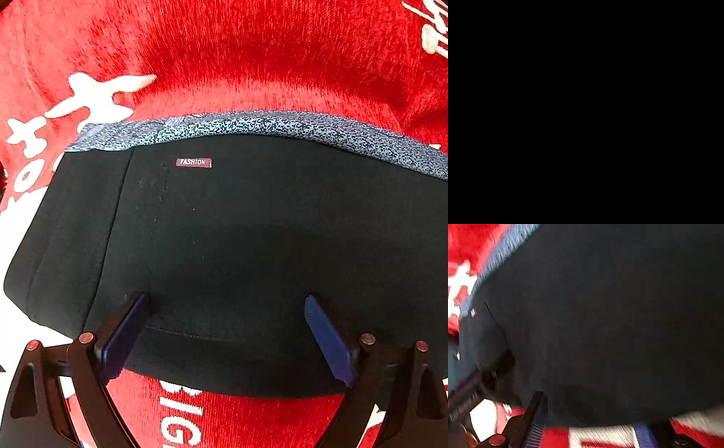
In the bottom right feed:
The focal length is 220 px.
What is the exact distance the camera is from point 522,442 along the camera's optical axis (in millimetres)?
84

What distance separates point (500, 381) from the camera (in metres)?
0.203

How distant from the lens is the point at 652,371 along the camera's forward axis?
115 mm

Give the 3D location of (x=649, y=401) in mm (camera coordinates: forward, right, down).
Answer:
(118, 36, 37)

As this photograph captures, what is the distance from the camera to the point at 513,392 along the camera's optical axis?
0.682 ft

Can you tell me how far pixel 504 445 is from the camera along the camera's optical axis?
3.13 inches

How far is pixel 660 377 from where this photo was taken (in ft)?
0.369

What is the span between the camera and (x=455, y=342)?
0.694 m

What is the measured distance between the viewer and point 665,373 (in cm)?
11.1

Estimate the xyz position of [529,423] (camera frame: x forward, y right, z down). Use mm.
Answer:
(98, -27, 42)

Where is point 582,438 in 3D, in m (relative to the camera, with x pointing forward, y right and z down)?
(0.178, -0.004, 0.089)

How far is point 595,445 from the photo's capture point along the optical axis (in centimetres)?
16.9
